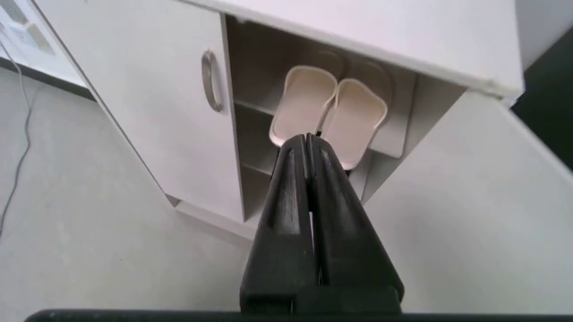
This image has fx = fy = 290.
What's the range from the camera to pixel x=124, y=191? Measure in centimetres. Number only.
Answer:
107.4
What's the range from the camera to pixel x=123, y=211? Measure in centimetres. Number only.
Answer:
103.8
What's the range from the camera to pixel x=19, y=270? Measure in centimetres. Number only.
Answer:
95.2
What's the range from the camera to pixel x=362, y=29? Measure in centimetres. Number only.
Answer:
32.6
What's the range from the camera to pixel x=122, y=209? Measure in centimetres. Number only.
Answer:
104.1
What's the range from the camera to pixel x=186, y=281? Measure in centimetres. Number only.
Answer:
94.2
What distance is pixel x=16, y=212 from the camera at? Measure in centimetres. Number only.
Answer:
103.2
